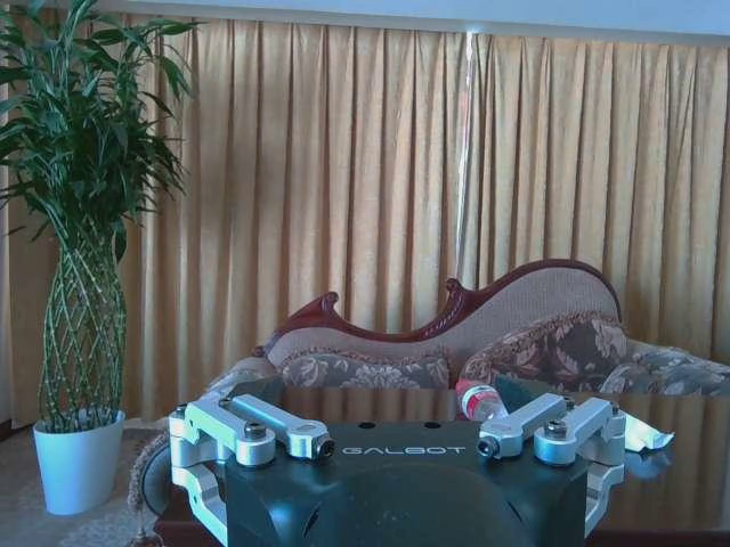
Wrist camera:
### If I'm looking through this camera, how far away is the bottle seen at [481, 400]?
0.676 m

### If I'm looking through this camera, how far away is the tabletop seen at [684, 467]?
0.580 m

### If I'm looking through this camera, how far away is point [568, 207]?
2.666 m

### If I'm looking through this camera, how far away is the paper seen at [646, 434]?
0.625 m

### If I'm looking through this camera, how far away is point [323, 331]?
2.008 m

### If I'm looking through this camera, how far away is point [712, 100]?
2.675 m

